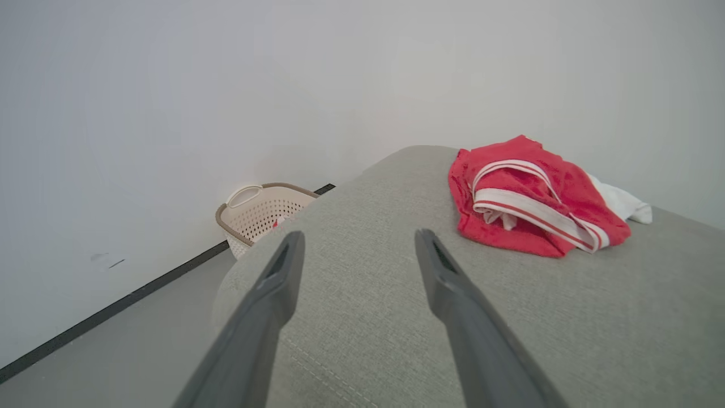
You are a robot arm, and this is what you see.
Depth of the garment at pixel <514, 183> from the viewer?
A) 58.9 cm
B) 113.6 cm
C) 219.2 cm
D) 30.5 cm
D
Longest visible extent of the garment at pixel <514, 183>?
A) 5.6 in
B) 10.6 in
B
